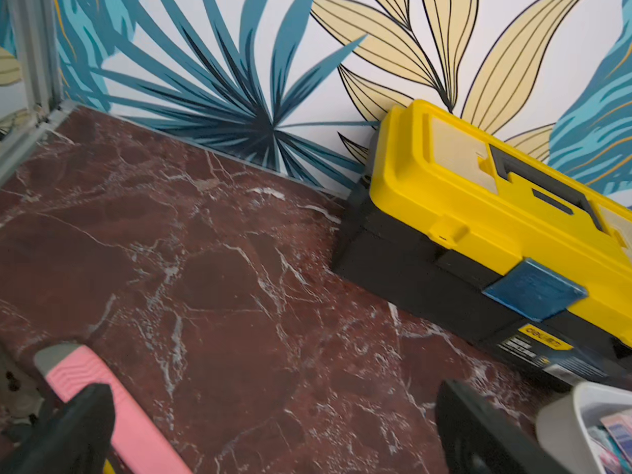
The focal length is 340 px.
<question>Suppose the arm on whichever side of the frame is closer handles the white storage box @ (565, 420). Is that the left-side arm?</question>
<answer>no</answer>
<question>Should the camera pan left to bring the white storage box @ (565, 420) to the centre of the shot?</question>
<answer>no</answer>
